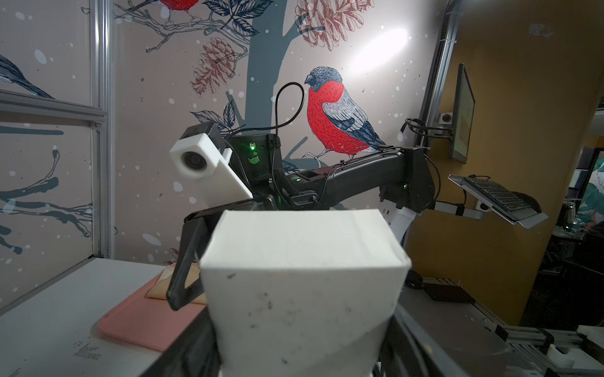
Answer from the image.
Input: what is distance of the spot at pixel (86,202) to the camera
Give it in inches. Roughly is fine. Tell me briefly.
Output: The spot at pixel (86,202) sits 25 inches from the camera.
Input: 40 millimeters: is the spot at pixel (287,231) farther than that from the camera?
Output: Yes.
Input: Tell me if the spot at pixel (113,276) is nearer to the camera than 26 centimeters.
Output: No.
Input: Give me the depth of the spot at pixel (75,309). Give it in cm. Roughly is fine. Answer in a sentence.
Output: The camera is separated from the spot at pixel (75,309) by 48 centimeters.
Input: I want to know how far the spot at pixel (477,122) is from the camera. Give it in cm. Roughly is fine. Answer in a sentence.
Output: The spot at pixel (477,122) appears at a camera distance of 77 centimeters.
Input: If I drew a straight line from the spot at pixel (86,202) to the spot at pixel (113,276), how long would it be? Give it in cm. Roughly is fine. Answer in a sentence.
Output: As the crow flies, the spot at pixel (86,202) to the spot at pixel (113,276) is 24 centimeters.
